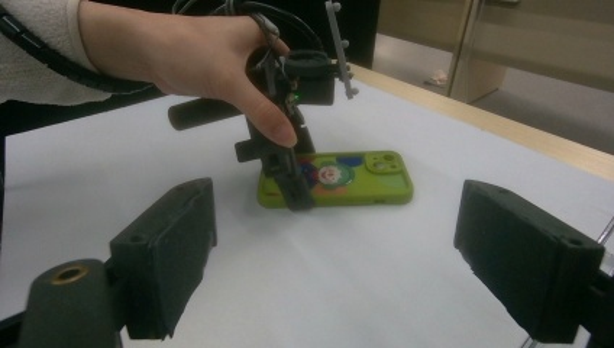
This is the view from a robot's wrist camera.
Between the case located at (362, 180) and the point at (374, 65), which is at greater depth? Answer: the point at (374, 65)
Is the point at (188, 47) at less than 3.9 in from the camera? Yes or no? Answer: no
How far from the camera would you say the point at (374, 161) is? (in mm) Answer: 336 mm
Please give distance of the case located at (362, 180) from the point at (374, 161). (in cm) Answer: 3.3 cm
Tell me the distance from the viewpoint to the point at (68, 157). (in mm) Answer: 384 mm
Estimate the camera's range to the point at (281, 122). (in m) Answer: 0.230 m
